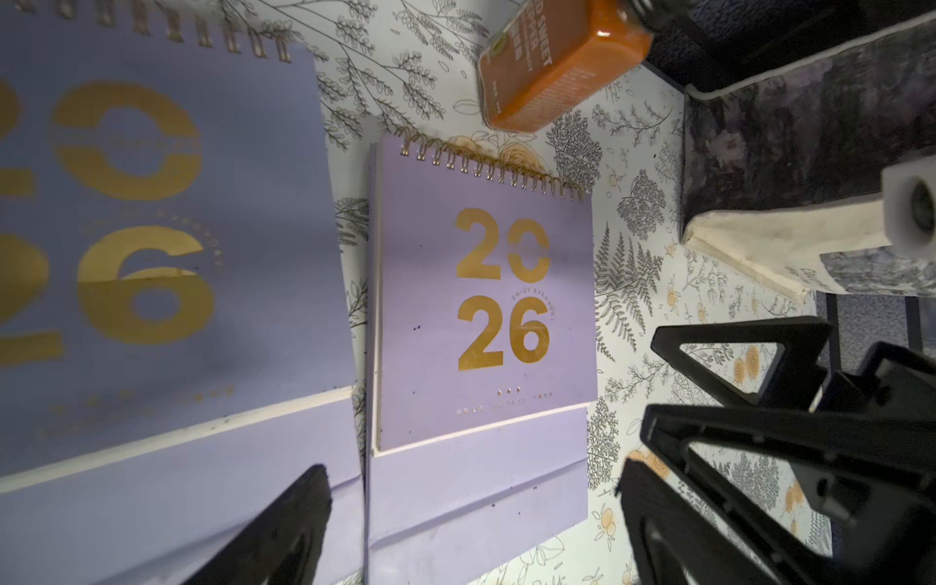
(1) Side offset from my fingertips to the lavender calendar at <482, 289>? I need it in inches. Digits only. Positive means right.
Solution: 0.2
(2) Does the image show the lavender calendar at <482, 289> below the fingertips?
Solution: no
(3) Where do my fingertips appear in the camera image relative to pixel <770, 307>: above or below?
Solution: below
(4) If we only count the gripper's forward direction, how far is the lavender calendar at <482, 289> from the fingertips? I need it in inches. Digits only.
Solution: 3.8
